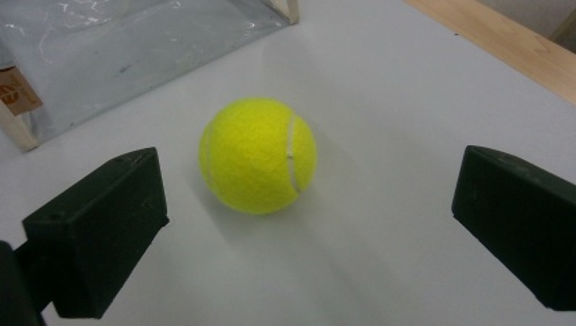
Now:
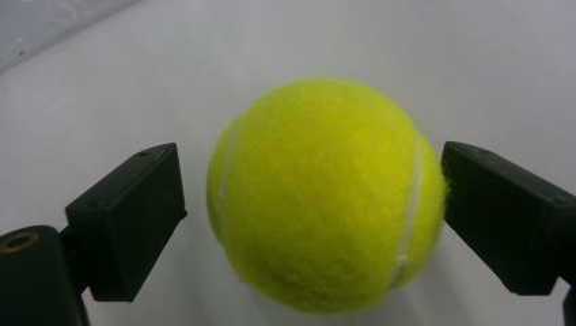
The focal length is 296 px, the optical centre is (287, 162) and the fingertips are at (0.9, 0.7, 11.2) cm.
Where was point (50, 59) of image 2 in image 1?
[91, 125]
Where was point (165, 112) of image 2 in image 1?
[165, 146]
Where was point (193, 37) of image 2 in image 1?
[182, 105]
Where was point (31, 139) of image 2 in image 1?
[75, 170]
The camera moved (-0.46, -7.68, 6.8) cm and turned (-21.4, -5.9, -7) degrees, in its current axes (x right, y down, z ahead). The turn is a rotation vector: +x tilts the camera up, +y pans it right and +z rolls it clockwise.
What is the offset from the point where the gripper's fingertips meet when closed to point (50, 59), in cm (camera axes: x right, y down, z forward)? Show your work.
Match in image 1: (91, 125)
Lens distortion: small
Corrected for the turn = (91, 125) rotated by (21.4, 5.9, 7) degrees = (122, -17)
Parallax in y = -17 − 59 = -76 px
Pixels from centre = -17 − 162 = -179 px
Depth = (focal length × move down − pixels from centre × move ahead) ÷ parallax = (296 × (-7.68) − (-179) × 6.8) ÷ (-76) = (-2273.28 − (-1217.2)) ÷ (-76) = -1056.08 ÷ (-76) = 13.9 cm
Right of the camera = (x − centre x) × depth ÷ focal length = (50 − 287) × 13.9 ÷ 296 = -11.1 cm
Down from the camera = (y − centre y) × depth ÷ focal length = (59 − 162) × 13.9 ÷ 296 = -4.8 cm
From the fingertips = (right, down, depth) − fingertips = (-11.1, -4.8, 13.9) − (0.9, 0.7, 11.2) = (-12.0, -5.5, 2.7) cm
Between the fingers? no
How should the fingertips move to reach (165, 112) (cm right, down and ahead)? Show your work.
Match in image 1: (165, 146)
Lens distortion: small
Corrected for the turn = (165, 146) rotated by (21.4, 5.9, 7) degrees = (199, 16)
Parallax in y = 16 − 112 = -96 px
Pixels from centre = 16 − 162 = -146 px
Depth = (focal length × move down − pixels from centre × move ahead) ÷ parallax = (296 × (-7.68) − (-146) × 6.8) ÷ (-96) = (-2273.28 − (-992.8)) ÷ (-96) = -1280.48 ÷ (-96) = 13.3 cm
Right of the camera = (x − centre x) × depth ÷ focal length = (165 − 287) × 13.3 ÷ 296 = -5.5 cm
Down from the camera = (y − centre y) × depth ÷ focal length = (112 − 162) × 13.3 ÷ 296 = -2.2 cm
From the fingertips = (right, down, depth) − fingertips = (-5.5, -2.2, 13.3) − (0.9, 0.7, 11.2) = (-6.4, -2.9, 2.1) cm
Between the fingers? no
